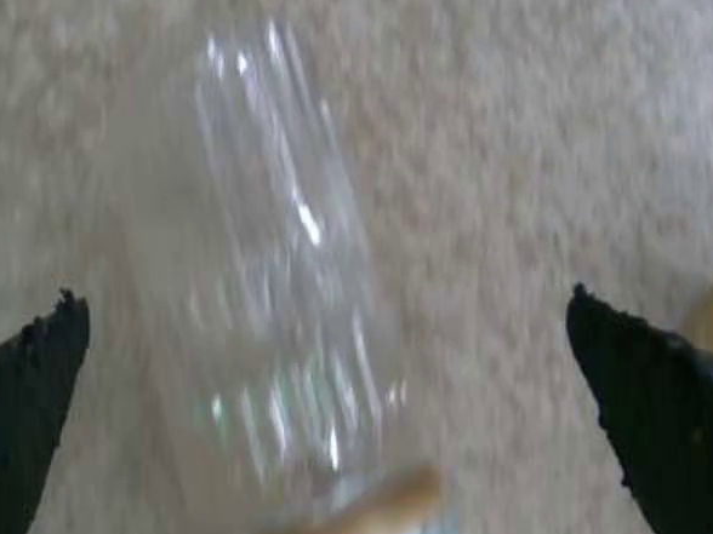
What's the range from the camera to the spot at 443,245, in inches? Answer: approx. 7.5 in
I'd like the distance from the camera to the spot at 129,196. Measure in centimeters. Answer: approx. 14.5 cm
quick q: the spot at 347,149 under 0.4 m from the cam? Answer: yep
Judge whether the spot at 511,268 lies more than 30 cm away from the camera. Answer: nope
